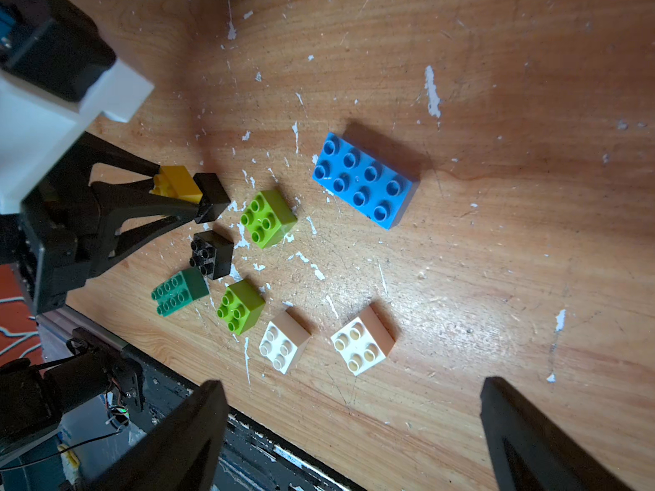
Starting above the yellow brick at x=175, y=184, does the gripper need to move left in the image to reach the white cube at x=362, y=341?
Answer:
no
In Hebrew reading order, which of the white cube at x=362, y=341 or the yellow brick at x=175, y=184 would be read first?
Answer:
the white cube
If your eyes travel down the frame, which of the white cube at x=362, y=341 or the yellow brick at x=175, y=184 is the final one they meet?
Answer:
the white cube
